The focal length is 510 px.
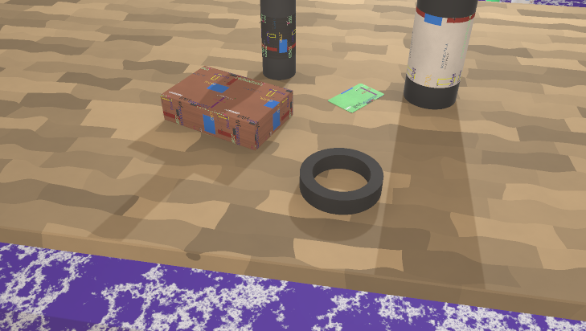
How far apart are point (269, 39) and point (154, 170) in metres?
0.310

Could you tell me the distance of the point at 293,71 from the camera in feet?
2.997

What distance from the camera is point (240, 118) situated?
0.724m

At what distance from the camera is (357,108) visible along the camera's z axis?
83.1 cm

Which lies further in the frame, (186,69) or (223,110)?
(186,69)

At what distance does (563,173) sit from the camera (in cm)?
69.9

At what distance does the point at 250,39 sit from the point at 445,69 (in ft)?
1.398

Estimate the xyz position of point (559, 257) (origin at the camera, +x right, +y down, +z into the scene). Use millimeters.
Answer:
(303, 105, 579)

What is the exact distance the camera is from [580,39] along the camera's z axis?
1044mm

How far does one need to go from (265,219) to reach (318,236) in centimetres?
7.0

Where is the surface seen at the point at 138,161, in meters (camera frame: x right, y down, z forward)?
(-0.217, -0.005, 0.719)

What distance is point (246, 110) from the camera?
74.1cm

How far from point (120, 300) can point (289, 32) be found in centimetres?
92.2

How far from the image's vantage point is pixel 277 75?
0.900 m

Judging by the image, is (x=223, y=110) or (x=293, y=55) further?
(x=293, y=55)

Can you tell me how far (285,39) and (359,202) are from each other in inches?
14.25

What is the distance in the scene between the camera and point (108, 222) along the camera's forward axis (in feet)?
2.050

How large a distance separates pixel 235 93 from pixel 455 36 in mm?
339

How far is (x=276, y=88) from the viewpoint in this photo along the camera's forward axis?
2.594 ft

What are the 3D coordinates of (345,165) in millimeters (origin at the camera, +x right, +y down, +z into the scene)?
(72, 0, 702)
